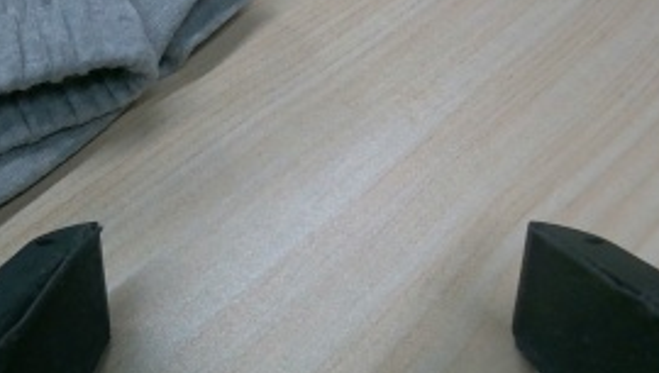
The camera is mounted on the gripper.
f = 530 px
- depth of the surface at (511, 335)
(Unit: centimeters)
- 10.8 centimeters.
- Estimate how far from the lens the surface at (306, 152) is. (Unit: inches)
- 4.9 inches.
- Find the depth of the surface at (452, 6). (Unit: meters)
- 0.158 meters.
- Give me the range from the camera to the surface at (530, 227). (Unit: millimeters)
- 91 millimeters.
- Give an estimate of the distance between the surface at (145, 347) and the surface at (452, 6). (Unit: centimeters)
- 12.4 centimeters.
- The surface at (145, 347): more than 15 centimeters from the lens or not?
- No.
